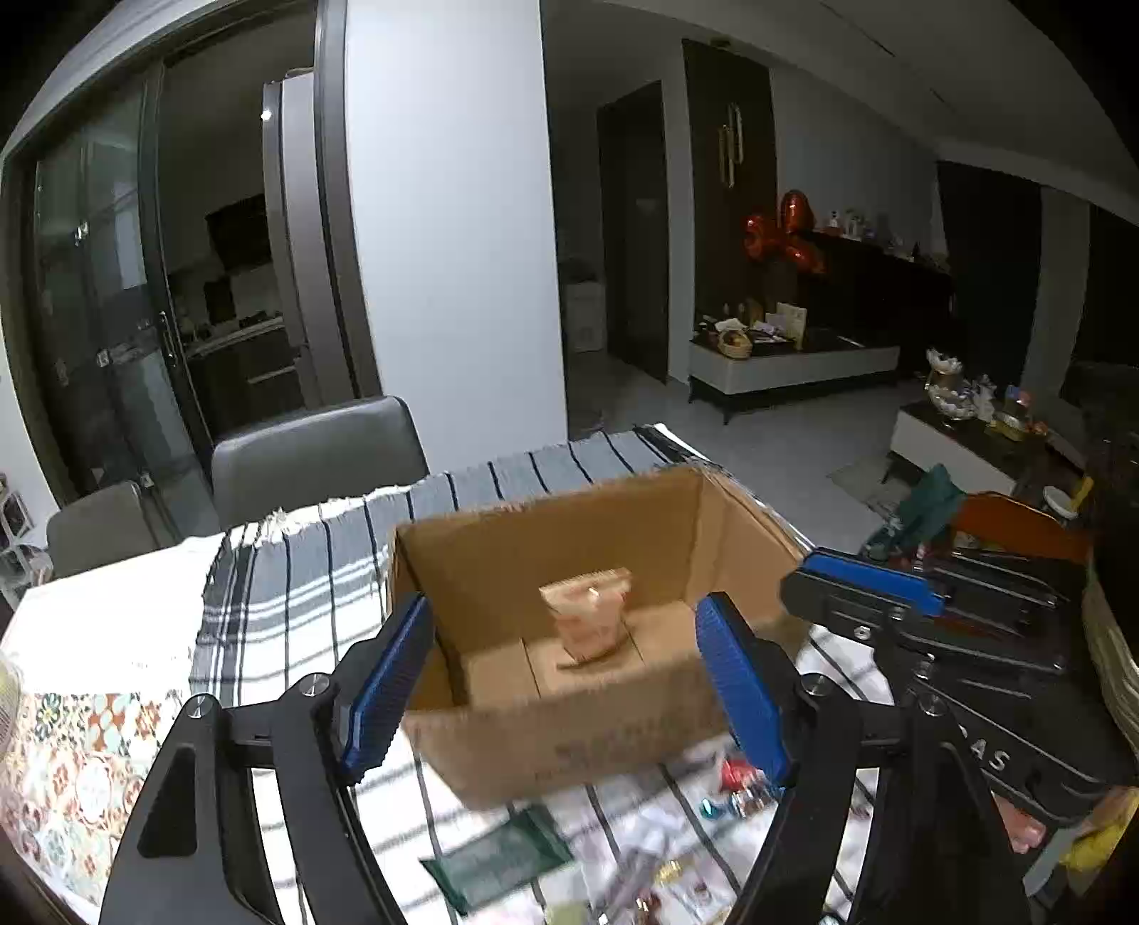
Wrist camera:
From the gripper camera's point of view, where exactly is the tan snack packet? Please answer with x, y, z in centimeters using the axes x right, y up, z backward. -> [1.7, -10.0, -31.0]
